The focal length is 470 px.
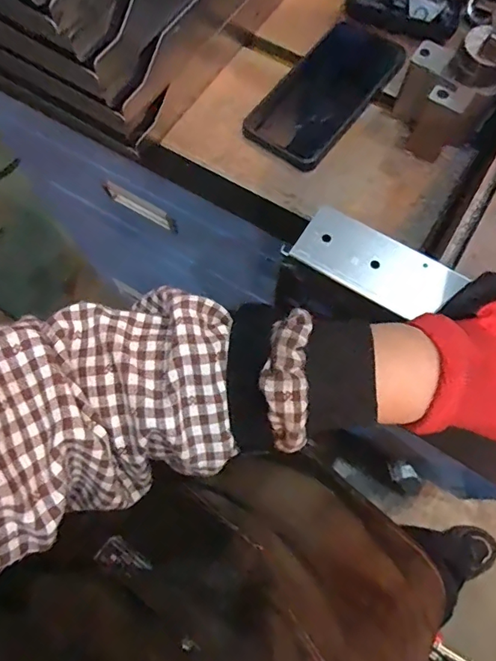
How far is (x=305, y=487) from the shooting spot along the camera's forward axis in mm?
559

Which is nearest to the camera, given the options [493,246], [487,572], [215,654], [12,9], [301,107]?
[493,246]

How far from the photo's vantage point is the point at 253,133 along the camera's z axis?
1.404 ft

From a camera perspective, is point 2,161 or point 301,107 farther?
point 2,161

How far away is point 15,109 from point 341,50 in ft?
3.851

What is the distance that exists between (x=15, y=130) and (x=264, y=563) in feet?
4.386

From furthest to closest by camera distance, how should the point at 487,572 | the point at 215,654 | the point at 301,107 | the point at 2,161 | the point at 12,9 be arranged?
the point at 2,161 → the point at 487,572 → the point at 12,9 → the point at 301,107 → the point at 215,654

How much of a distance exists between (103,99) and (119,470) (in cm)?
26.3

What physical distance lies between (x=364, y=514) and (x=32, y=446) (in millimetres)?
491

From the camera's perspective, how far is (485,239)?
1.006 ft

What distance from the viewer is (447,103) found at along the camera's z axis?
0.365 metres

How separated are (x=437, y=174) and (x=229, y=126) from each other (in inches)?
7.64

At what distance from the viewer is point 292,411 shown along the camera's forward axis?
22.7cm

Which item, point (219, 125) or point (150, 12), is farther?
point (219, 125)

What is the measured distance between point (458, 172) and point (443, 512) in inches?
33.53

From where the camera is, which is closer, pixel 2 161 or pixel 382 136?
pixel 382 136

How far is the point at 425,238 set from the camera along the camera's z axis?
398mm

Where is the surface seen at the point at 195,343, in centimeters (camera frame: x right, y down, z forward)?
(-2.6, 0.6, 23.1)

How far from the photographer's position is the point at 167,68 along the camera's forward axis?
0.383 meters

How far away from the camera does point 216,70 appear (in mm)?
451

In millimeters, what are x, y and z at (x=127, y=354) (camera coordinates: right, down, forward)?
(-60, 12, 233)

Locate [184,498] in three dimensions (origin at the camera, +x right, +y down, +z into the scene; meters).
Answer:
(-0.064, 0.167, 0.472)

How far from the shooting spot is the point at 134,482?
26.5 cm
